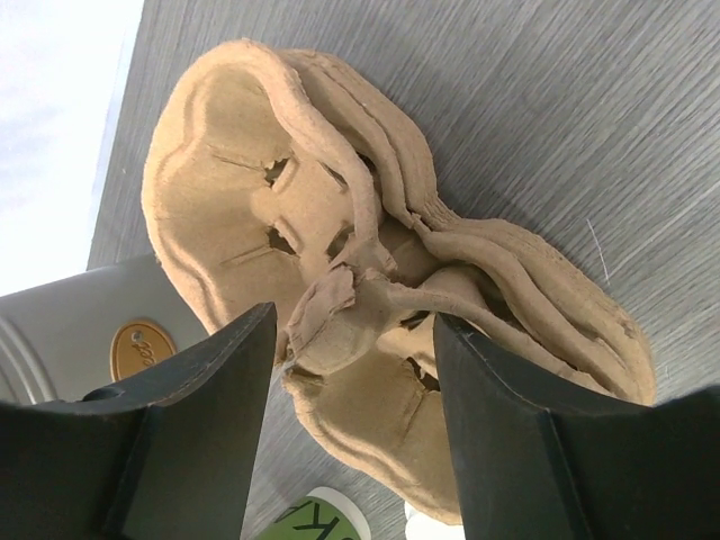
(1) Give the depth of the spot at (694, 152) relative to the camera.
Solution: roughly 6.4 in
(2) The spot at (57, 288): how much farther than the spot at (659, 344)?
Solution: roughly 2.5 in
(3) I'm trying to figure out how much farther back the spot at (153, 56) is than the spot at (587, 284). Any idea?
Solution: roughly 6.3 in
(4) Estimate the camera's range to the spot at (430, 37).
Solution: roughly 8.0 in
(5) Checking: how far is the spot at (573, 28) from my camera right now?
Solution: roughly 6.8 in
